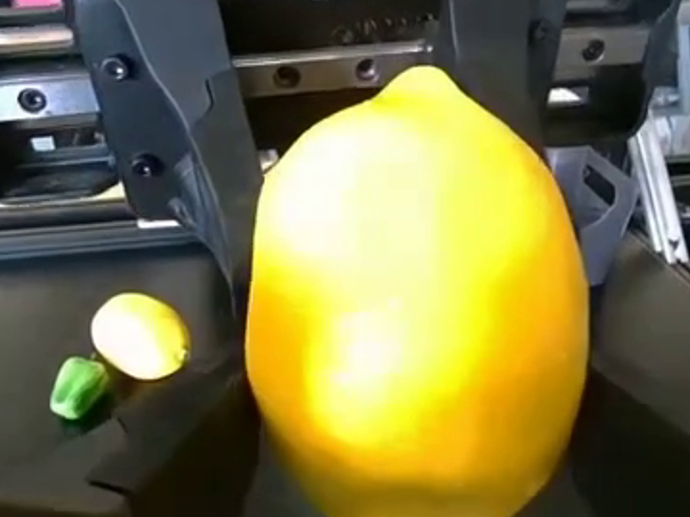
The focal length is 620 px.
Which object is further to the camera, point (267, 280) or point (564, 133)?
point (564, 133)

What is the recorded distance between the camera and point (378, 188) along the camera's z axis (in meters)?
0.080

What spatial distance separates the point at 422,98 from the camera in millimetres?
92

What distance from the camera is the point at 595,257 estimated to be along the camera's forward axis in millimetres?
462

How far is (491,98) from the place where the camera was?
12.9 centimetres

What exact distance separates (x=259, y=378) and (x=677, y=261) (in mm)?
511

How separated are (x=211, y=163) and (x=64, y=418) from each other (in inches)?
12.49

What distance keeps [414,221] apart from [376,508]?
0.043 metres

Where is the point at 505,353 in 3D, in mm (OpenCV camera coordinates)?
(21, 12, 81)

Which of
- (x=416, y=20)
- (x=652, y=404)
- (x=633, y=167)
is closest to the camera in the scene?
(x=652, y=404)

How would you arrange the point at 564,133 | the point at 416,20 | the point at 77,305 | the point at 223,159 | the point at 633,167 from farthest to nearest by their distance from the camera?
the point at 633,167 > the point at 77,305 > the point at 564,133 > the point at 416,20 > the point at 223,159

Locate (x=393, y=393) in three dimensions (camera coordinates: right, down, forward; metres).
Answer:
(0.006, 0.018, 0.081)

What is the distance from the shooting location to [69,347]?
1.420 ft

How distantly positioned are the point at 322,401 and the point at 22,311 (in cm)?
45.5

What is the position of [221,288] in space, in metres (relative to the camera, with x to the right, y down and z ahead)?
(-0.097, 0.024, 0.494)

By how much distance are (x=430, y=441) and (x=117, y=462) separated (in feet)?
0.130

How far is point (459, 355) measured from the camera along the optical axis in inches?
3.13

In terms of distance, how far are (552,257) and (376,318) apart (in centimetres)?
2.5

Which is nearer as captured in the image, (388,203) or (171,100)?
(388,203)

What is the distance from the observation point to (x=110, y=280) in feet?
1.657

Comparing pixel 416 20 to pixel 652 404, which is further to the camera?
pixel 416 20

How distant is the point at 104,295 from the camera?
0.486 meters

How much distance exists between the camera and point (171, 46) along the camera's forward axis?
0.402 ft
